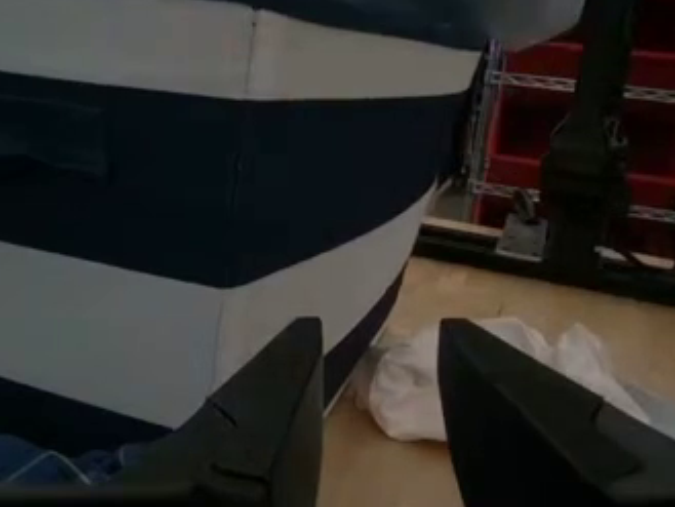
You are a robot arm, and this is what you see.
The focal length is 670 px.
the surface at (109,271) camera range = 23 cm.
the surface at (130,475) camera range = 6 cm.
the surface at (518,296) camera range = 68 cm.
